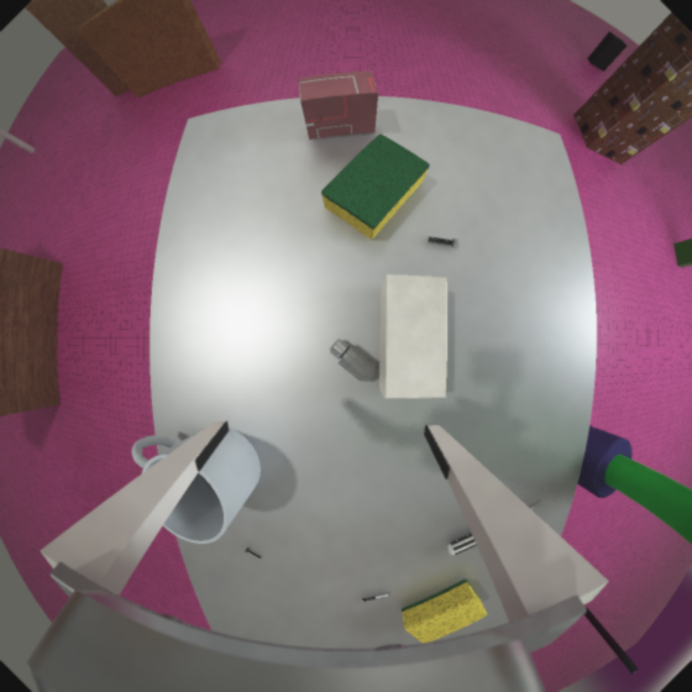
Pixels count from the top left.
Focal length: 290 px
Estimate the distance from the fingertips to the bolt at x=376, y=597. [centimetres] The separation between the fingertips and the bolt at x=376, y=597 measures 31.6 centimetres.
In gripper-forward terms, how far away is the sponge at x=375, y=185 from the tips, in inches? The gripper's remaining advance to be level with the sponge at x=375, y=185 is 5.4 inches.
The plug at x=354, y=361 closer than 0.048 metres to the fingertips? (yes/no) No.
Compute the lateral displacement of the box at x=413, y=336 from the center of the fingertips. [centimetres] The off-center distance of the box at x=413, y=336 from the gripper centerline is 6.3 centimetres right.
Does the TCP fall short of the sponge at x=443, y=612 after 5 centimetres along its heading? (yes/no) No.
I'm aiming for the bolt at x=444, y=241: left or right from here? In the photo, the bolt at x=444, y=241 is found to the right of the gripper.
